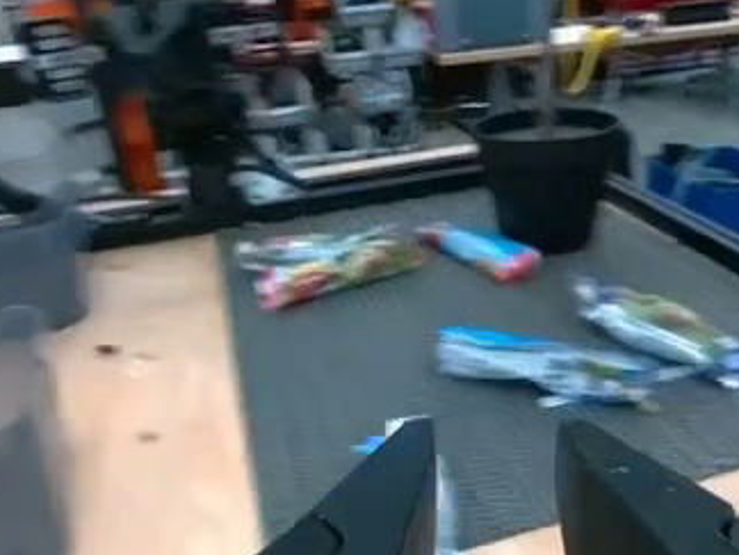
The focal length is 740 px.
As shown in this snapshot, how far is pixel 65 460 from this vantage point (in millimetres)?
395

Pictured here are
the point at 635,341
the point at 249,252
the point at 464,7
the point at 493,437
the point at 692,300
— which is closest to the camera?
the point at 493,437

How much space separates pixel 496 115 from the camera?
65.5cm

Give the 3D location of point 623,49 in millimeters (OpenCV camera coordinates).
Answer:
(933, -832, 2682)

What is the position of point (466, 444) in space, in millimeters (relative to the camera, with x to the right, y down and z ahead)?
(53, 89, 390)

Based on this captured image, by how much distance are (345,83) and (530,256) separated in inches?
79.94

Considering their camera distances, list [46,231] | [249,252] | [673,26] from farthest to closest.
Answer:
1. [673,26]
2. [249,252]
3. [46,231]

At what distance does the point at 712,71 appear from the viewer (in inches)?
191.06

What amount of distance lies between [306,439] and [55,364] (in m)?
0.23

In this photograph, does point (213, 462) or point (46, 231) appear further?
point (46, 231)

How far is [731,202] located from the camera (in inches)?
119.49

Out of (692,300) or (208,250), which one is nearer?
(692,300)

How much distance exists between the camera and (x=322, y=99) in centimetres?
253.0

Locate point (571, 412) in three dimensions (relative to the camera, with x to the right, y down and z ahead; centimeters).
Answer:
(11.3, 7.5, 40.2)

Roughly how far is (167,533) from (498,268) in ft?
1.04

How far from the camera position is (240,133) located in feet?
2.44

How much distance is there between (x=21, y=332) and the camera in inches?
15.69

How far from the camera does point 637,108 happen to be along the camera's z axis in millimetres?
4601

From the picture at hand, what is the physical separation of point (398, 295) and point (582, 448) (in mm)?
483

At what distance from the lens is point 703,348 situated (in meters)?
0.42

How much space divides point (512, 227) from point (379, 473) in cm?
55.4

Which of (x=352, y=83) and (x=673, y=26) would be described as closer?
(x=352, y=83)

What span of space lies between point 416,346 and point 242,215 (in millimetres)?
335
